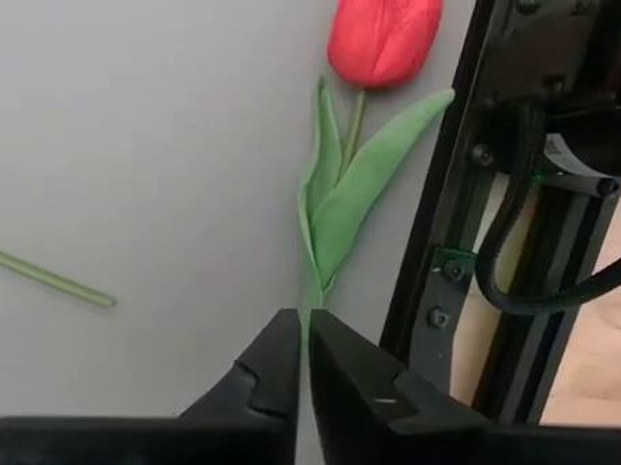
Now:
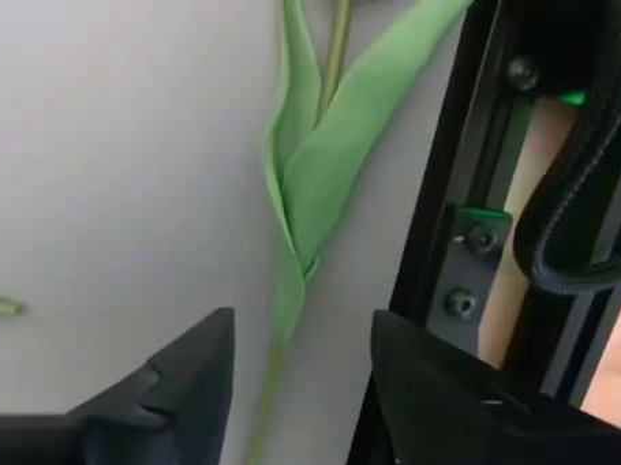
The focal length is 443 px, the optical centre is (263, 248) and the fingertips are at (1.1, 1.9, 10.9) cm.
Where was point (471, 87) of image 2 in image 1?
[448, 162]
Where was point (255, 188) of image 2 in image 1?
[291, 221]
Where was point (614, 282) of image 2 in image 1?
[564, 308]
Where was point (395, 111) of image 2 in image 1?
[392, 176]
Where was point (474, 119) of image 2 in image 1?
[450, 184]
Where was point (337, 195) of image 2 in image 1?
[349, 234]
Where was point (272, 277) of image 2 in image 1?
[300, 291]
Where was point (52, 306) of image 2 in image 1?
[138, 302]
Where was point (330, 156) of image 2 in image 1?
[346, 206]
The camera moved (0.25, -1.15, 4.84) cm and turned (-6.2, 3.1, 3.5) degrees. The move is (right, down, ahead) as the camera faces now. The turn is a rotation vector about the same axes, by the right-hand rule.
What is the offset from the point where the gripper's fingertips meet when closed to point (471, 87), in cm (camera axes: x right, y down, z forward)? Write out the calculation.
Match in image 1: (448, 162)
Lens distortion: small
With the camera's turn undone = (448, 162) rotated by (6.2, -3.1, -3.5) degrees = (418, 103)
Shift in x = 418 - 471 = -53 px
Pixels from centre = 418 - 263 = 155 px
Depth = (focal length * move right - pixels from centre * move ahead) / shift = (443 * 0.25 - 155 * 4.84) / (-53) = (110.75 - 750.2) / (-53) = -639.45 / (-53) = 12.1 cm
Right of the camera = (x - centre x) * depth / focal length = (471 - 263) * 12.1 / 443 = 5.7 cm
Down from the camera = (y - centre y) * depth / focal length = (87 - 248) * 12.1 / 443 = -4.4 cm
Offset = (right, down, depth) - fingertips = (5.7, -4.4, 12.1) - (1.1, 1.9, 10.9) = (4.6, -6.3, 1.2) cm
Between the fingers? no
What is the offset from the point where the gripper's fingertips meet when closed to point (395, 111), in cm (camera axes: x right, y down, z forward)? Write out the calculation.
Match in image 1: (392, 176)
Lens distortion: small
With the camera's turn undone = (392, 176) rotated by (6.2, -3.1, -3.5) degrees = (363, 120)
Shift in x = 363 - 395 = -32 px
Pixels from centre = 363 - 263 = 100 px
Depth = (focal length * move right - pixels from centre * move ahead) / shift = (443 * 0.25 - 100 * 4.84) / (-32) = (110.75 - 484) / (-32) = -373.25 / (-32) = 11.7 cm
Right of the camera = (x - centre x) * depth / focal length = (395 - 263) * 11.7 / 443 = 3.5 cm
Down from the camera = (y - centre y) * depth / focal length = (111 - 248) * 11.7 / 443 = -3.6 cm
Offset = (right, down, depth) - fingertips = (3.5, -3.6, 11.7) - (1.1, 1.9, 10.9) = (2.4, -5.5, 0.8) cm
Between the fingers? no
